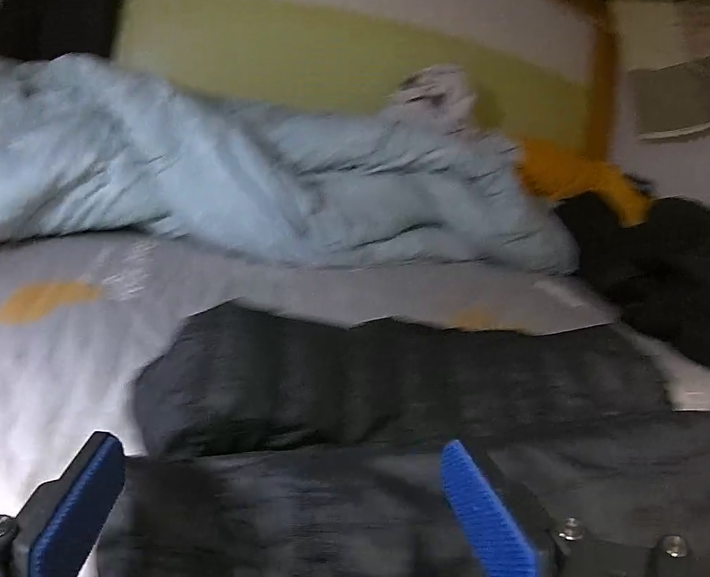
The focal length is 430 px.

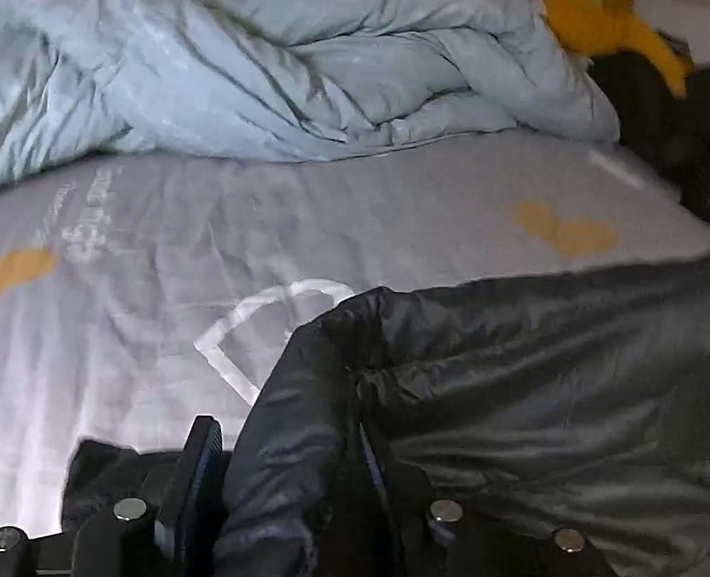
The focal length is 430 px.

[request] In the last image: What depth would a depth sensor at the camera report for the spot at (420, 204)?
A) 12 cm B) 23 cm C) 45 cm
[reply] C) 45 cm
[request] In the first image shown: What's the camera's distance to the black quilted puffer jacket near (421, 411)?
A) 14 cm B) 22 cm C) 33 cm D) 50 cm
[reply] C) 33 cm
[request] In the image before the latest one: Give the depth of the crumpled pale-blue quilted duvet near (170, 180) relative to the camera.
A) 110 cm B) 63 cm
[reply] B) 63 cm
